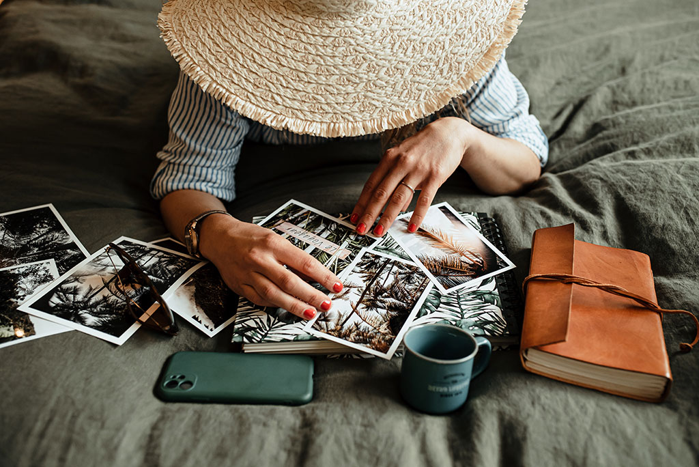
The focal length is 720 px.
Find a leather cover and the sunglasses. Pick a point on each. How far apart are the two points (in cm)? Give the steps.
Leather cover: at (592, 308), depth ≈ 71.2 cm
Sunglasses: at (137, 291), depth ≈ 79.0 cm
Gap in the image plane ≈ 47.6 cm
Depth gap = 79.0 - 71.2 = 7.8 cm
Distance = √(gap in the image plane² + depth gap²) = √(47.6² + 7.8²) = 48.2 cm
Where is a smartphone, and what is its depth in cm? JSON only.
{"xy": [237, 378], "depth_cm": 69.9}
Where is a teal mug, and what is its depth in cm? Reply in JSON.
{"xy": [440, 366], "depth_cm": 63.5}
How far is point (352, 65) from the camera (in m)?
0.795
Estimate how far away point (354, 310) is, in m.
0.746
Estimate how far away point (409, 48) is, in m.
0.805
